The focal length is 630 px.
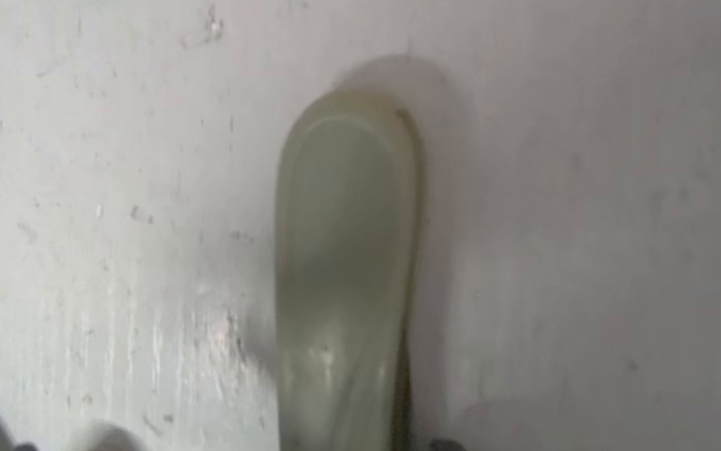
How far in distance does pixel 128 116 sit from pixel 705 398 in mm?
87

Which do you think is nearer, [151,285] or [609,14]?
[609,14]

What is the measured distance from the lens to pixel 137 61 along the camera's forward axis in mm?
103

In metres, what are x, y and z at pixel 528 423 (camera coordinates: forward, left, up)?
(0.096, -0.020, -0.023)

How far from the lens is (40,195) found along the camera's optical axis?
117 millimetres

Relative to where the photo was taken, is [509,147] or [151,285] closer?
[509,147]

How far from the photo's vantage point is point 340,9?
0.299 feet

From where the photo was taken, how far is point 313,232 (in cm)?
9.5

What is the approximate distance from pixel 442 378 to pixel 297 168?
33 millimetres

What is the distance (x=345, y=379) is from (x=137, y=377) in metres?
0.043

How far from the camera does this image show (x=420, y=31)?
89 mm

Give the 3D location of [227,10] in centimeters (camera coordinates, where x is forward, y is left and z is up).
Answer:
(9.6, 2.1, 3.2)

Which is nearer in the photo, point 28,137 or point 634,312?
point 634,312

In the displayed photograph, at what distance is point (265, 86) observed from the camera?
0.097 metres

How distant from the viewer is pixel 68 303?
11.9cm

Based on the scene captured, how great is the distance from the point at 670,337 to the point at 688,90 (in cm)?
2.7

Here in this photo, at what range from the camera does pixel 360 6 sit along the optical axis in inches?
3.56

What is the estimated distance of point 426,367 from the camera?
0.098 metres

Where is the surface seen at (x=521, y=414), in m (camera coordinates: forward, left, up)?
(0.096, -0.019, -0.022)

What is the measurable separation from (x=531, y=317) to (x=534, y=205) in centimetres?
1.4
